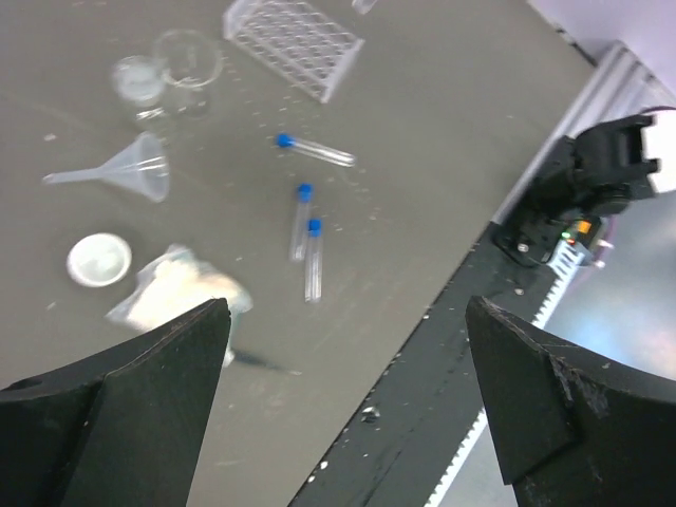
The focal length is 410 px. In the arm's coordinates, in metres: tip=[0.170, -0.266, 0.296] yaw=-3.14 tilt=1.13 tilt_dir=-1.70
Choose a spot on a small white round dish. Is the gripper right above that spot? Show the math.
Small white round dish: at (99, 259)
Going straight down, the gripper lands at: (272, 336)
Gap right in the picture ≈ -0.154 m
Gap up in the picture ≈ 0.061 m
Picture right, in the arm's axes = (cos(yaw), sin(yaw)) = (cos(-3.14), sin(-3.14)) = (-1.000, -0.002)
Picture up, in the arm's axes = (-sin(yaw), cos(yaw)) = (0.002, -1.000)
Move = gap right * picture right + gap up * picture up = -0.154 * (-1.000, -0.002) + 0.061 * (0.002, -1.000) = (0.154, -0.061) m
Target = tip + move = (0.170, -0.266) + (0.154, -0.061) = (0.324, -0.327) m
Distance to move = sqrt(0.154^2 + (-0.061)^2) = 0.166 m
Lined up (within 0.02 m)? 0.166 >= 0.02, so no
